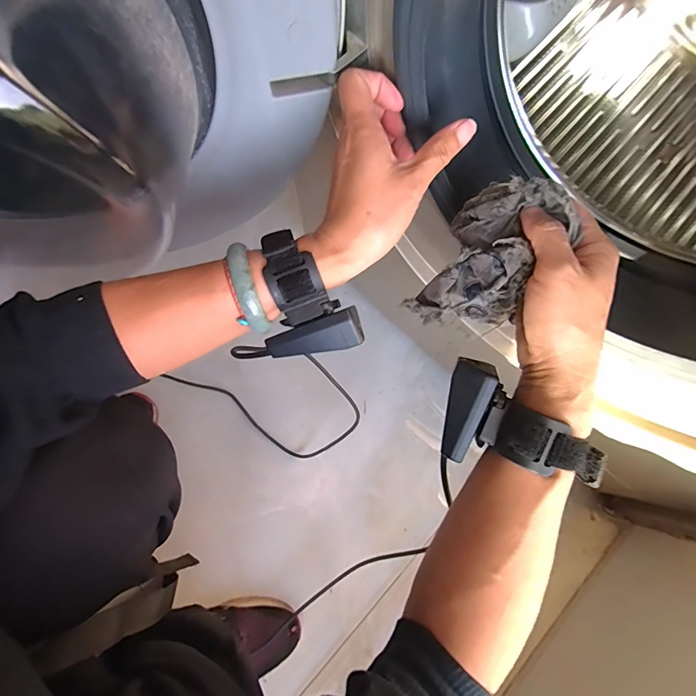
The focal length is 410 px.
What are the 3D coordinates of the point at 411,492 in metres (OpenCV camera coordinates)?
(0.091, 0.206, 0.580)

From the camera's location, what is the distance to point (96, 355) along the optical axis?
0.814 feet

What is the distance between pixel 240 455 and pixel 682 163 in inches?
26.23

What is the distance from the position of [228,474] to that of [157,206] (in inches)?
15.20

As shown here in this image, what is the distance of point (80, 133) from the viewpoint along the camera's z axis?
19.7 cm

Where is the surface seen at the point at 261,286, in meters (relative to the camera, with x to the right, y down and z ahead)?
(-0.057, -0.040, 0.266)

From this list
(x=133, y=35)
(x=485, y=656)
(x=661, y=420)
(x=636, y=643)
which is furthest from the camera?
(x=636, y=643)

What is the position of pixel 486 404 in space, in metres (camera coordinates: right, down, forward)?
(0.093, 0.038, 0.273)

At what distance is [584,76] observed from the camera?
0.45 meters

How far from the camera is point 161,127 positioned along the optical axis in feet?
0.75

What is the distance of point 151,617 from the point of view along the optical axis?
44.6 cm

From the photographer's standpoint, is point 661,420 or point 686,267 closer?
point 686,267

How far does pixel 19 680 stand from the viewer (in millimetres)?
197

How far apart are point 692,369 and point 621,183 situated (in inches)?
10.75

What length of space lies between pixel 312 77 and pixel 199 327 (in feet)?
0.60

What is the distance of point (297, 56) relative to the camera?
0.836ft

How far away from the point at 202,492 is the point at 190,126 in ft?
1.60

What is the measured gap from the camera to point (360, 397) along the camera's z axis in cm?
64.1

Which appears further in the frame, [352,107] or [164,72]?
[352,107]

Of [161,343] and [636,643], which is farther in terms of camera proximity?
[636,643]

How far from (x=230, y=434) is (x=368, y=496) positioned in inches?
8.83

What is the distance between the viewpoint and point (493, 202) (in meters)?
0.27

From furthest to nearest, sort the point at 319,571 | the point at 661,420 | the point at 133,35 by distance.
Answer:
the point at 319,571 → the point at 661,420 → the point at 133,35
